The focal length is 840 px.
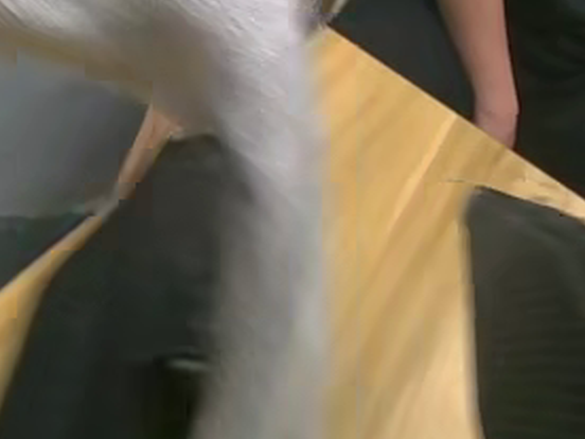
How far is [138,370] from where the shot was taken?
7.5 cm

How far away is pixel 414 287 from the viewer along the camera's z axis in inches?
14.87

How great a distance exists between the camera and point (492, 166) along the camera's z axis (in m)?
0.47

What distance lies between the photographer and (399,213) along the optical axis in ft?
1.37

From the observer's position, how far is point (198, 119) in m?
0.10

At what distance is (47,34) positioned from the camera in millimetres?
103

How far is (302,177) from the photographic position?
0.341 ft

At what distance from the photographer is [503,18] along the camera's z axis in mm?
974

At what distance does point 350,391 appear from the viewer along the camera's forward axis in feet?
1.07
